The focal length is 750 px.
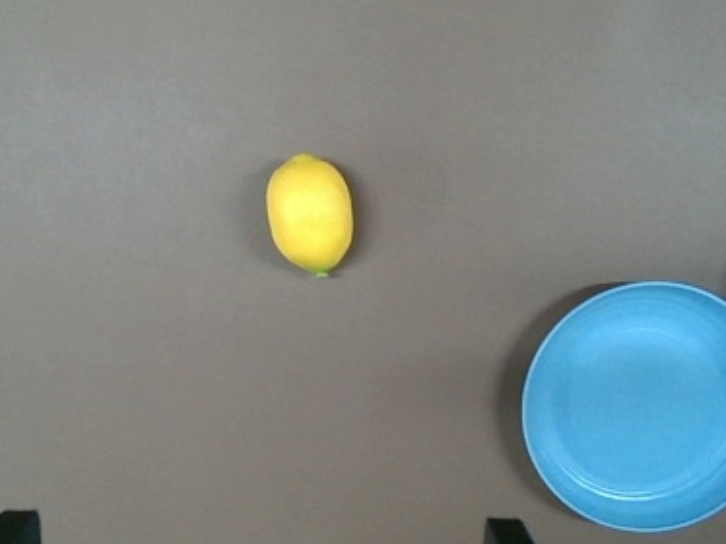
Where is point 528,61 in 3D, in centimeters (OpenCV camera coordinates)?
(12.9, -16.5, 59.7)

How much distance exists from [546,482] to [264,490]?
0.226 meters

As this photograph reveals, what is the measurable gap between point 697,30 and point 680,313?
0.723ft

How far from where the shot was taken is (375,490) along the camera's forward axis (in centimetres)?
62.3

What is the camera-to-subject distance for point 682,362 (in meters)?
0.609

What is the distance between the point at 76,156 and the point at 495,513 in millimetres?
449

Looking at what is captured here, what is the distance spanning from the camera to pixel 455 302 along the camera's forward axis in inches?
24.07

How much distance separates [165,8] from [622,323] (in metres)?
0.437

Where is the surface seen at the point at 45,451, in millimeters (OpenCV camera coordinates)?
(-266, 151, 612)

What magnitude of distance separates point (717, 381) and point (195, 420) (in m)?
0.418

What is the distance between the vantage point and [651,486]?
2.025 ft

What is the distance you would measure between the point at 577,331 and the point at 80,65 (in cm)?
44.7

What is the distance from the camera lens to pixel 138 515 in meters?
0.619

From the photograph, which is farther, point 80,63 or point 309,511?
point 309,511

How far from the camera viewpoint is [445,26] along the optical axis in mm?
592

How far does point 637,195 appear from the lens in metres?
0.608

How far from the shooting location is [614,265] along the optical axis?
2.009 feet

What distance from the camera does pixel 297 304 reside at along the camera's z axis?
23.93 inches

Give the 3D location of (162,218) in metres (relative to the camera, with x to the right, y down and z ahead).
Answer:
(-0.163, -0.043, 0.598)
